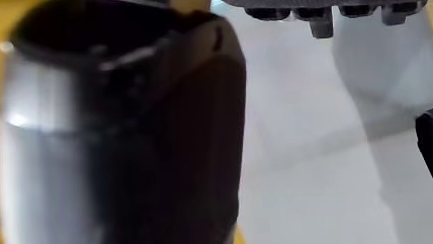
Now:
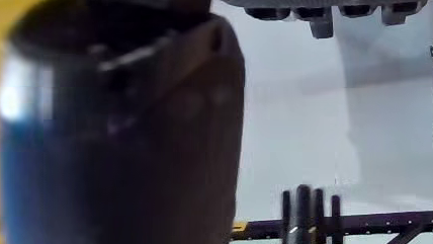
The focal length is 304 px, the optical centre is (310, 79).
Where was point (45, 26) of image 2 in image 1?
on the gripper
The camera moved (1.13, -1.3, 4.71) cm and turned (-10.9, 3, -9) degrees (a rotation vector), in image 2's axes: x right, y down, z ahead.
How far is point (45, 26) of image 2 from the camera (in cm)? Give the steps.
Same point in image 1: it moves with the camera, so can't triangulate
Depth by eye ≈ 4.5 cm
